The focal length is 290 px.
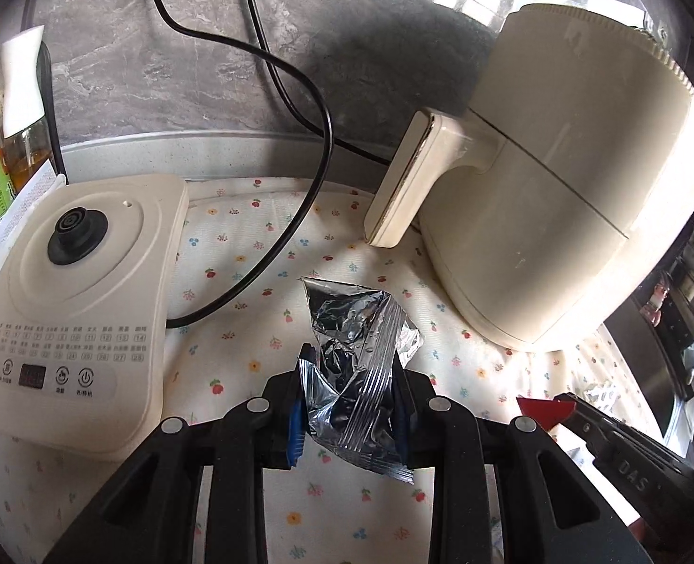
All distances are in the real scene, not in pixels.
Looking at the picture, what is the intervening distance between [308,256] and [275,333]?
73mm

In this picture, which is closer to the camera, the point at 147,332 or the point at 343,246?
the point at 147,332

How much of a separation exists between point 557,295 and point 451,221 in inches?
3.92

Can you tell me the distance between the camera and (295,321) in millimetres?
177

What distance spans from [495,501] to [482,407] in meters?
0.07

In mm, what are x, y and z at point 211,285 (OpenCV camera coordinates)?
(-89, 3, 176)

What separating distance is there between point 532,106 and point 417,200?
0.343 feet

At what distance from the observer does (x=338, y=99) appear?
251 mm

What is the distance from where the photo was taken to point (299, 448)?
75mm

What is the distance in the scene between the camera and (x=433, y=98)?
0.875 ft

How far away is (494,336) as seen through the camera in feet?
0.65

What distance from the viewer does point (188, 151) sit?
24.0 centimetres

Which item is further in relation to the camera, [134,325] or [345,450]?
[134,325]

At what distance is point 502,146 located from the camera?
15.3cm

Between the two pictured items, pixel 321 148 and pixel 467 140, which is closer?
pixel 467 140

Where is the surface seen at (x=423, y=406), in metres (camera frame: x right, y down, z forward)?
(0.022, 0.037, 0.078)

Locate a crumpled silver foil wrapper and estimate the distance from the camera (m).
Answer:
[356, 354], 0.104 m

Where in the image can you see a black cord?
[308, 203]

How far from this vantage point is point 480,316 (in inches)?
7.75
